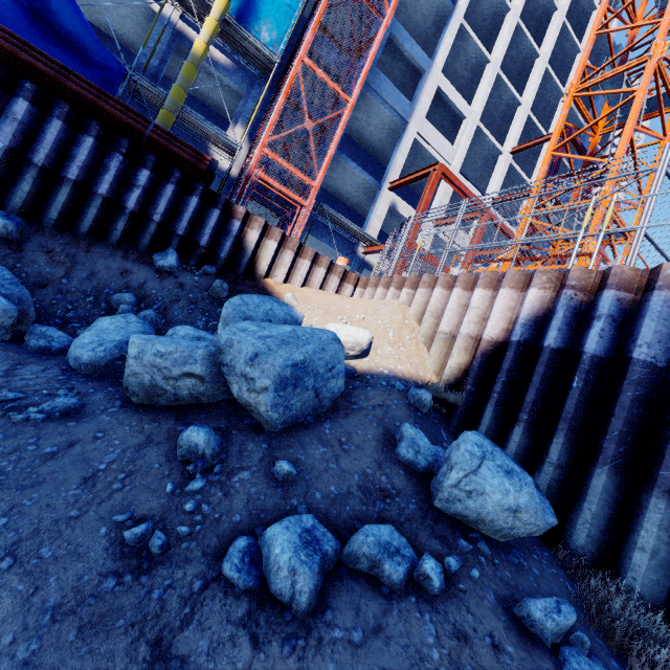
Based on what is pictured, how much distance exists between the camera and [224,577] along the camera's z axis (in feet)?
7.28

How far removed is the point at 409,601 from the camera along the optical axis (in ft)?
7.49

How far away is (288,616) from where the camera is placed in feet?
6.77

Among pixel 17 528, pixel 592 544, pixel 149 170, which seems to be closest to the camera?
pixel 17 528

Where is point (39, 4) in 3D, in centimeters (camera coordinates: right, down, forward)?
(-884, -987, 1001)

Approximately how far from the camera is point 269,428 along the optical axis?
3.55 metres

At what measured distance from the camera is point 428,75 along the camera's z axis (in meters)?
19.5

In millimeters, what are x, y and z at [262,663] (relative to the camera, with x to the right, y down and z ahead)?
(-404, 1821, 1858)

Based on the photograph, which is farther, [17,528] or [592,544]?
[592,544]

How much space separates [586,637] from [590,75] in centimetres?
1641

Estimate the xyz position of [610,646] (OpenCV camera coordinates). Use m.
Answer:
(2.11, 2.39, 2.57)

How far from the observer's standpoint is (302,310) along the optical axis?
7.66 m

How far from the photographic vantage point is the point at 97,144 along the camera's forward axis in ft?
21.2

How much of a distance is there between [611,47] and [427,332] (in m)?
15.6

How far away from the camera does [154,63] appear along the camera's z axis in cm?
1307

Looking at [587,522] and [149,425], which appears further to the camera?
[587,522]

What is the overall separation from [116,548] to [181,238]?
21.4 feet

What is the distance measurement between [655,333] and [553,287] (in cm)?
151

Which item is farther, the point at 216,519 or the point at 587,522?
the point at 587,522

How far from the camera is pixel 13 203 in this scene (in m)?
5.95

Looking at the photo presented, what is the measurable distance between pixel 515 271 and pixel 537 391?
210cm

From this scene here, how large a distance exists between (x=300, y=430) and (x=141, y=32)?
19.6m

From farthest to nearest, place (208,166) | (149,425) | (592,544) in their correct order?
(208,166) → (592,544) → (149,425)
